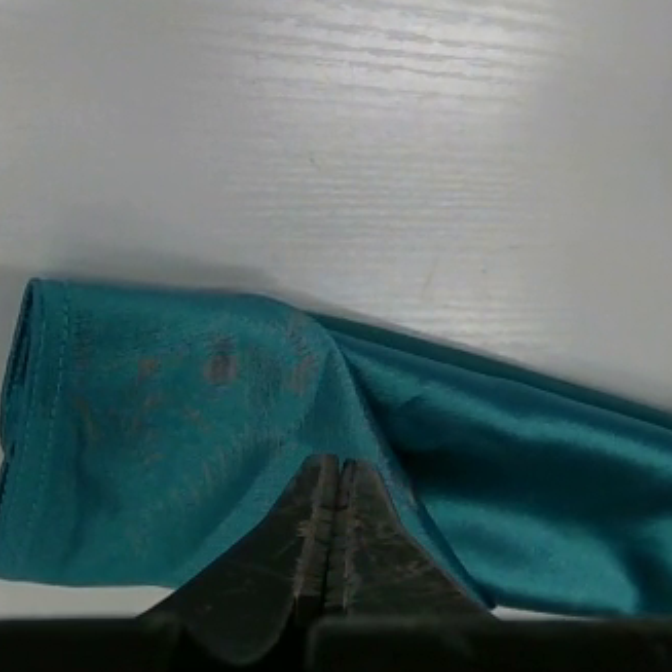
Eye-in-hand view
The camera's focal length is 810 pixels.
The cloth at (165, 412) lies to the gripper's left.
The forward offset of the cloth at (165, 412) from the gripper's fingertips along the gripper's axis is 3.5cm.
